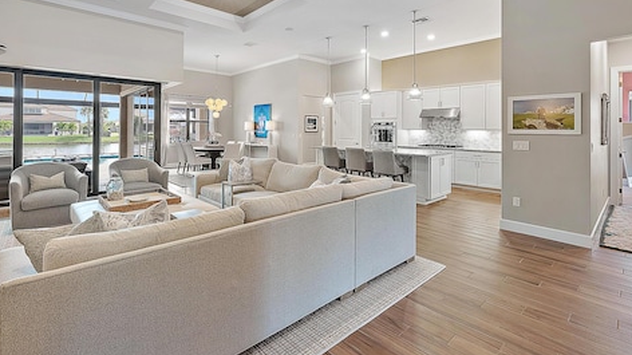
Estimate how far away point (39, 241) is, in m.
1.646
